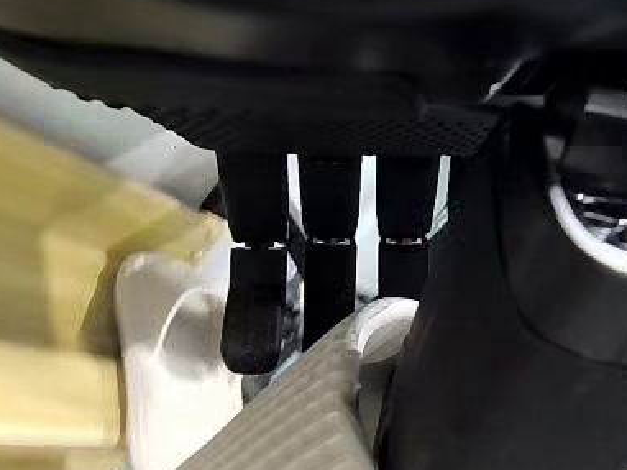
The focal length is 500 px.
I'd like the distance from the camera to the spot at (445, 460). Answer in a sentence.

The spot at (445, 460) appears at a camera distance of 6.9 cm.

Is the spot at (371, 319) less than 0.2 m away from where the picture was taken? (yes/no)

yes

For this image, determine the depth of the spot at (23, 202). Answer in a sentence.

The z-distance from the camera to the spot at (23, 202) is 47.0 cm.

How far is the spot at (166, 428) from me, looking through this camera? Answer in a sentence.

The spot at (166, 428) has a depth from the camera of 37.2 cm.

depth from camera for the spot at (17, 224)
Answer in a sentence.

From where the picture was taken, the spot at (17, 224) is about 47.1 cm away.

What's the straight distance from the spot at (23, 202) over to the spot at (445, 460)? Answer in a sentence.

A straight line from the spot at (23, 202) to the spot at (445, 460) would be 48.4 cm long.

